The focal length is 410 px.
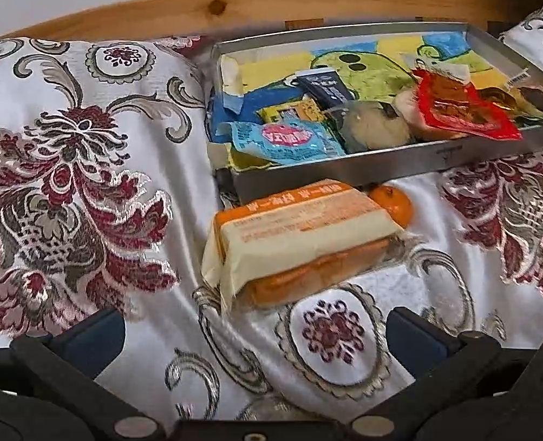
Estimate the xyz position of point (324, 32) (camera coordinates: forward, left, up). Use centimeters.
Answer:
(45.8, -6.6, 23.0)

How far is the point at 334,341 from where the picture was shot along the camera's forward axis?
0.223 metres

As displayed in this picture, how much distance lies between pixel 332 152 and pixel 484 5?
0.406 m

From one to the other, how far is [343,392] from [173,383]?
0.091 metres

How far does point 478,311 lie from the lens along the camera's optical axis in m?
0.231

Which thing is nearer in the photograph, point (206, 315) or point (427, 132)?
point (206, 315)

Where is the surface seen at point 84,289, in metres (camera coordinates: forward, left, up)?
(0.207, 0.104, -0.039)

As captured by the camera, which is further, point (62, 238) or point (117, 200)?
point (117, 200)

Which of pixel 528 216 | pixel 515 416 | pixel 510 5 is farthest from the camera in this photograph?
pixel 510 5

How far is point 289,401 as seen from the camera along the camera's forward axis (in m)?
0.201

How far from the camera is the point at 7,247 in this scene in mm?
195

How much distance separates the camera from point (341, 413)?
0.637 ft

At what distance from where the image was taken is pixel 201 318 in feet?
0.744

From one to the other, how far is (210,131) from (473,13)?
43.6cm

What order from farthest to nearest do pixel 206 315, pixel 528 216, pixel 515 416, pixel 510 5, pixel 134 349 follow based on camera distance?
pixel 510 5 > pixel 528 216 > pixel 206 315 > pixel 134 349 > pixel 515 416

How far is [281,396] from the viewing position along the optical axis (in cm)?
20.3

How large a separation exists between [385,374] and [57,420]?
0.192m

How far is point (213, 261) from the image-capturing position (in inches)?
9.33

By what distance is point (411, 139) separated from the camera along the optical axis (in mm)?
302

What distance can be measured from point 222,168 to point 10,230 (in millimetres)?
161

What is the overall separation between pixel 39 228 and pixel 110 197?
5.2cm

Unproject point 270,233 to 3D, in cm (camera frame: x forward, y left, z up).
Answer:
(22.9, 0.1, -0.7)

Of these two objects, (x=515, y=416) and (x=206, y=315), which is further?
(x=206, y=315)
